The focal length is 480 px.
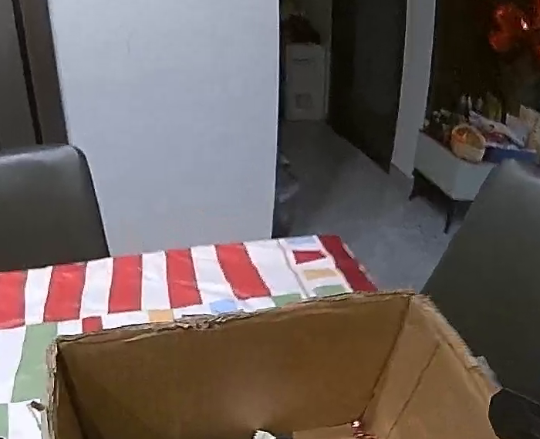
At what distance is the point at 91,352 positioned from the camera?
238 millimetres

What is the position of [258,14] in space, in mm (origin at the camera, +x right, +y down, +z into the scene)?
(0, -560, 1217)

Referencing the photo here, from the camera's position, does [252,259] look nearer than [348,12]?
Yes

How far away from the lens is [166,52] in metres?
1.19

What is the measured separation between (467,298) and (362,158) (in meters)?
2.40

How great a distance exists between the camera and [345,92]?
131.83 inches

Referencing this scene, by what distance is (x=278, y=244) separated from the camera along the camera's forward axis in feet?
2.05

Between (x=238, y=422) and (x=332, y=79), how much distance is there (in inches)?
133.89

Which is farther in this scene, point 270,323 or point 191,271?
point 191,271

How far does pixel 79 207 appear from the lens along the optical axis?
641 mm

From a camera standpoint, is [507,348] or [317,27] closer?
[507,348]

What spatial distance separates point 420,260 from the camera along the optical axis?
205.4 cm

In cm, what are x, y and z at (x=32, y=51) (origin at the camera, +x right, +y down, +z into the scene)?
(-56.6, -46.3, 106.5)

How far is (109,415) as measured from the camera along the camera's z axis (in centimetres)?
27.0

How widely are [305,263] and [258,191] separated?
0.91 meters

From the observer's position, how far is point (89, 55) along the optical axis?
3.685ft

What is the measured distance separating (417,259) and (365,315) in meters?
1.87

